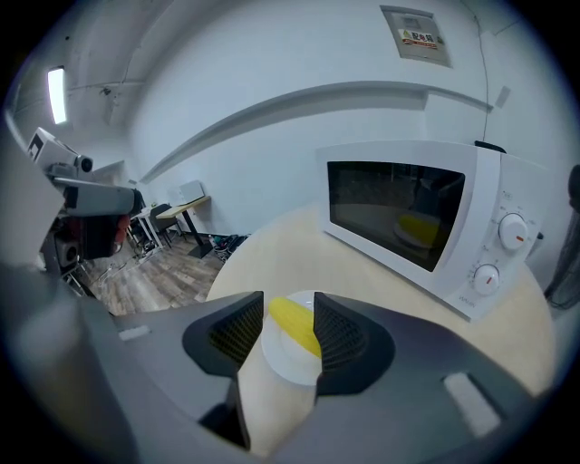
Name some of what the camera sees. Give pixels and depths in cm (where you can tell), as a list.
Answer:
- cob (295,325): 17.3 cm
- wall notice (418,39)

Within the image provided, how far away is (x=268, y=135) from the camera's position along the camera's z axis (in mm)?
1094

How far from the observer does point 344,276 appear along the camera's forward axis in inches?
10.82

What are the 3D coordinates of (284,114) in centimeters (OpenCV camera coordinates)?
(-5.1, -95.6, 96.3)

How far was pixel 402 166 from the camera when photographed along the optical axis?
0.543ft

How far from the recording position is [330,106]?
0.830 metres

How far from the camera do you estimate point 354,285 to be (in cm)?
25.0

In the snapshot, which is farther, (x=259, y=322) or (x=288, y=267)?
(x=288, y=267)

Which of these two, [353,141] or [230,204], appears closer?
[353,141]

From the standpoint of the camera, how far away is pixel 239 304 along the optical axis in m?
0.072

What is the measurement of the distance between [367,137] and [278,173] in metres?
0.827

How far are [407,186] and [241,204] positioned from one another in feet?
5.360

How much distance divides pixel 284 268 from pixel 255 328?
0.818 ft

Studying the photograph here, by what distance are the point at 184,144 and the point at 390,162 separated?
2.068m

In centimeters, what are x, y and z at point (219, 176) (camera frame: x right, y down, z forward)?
(-85.4, -62.4, 149.7)

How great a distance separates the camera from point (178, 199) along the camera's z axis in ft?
4.910

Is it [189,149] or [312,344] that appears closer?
[312,344]

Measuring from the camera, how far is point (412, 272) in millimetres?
199
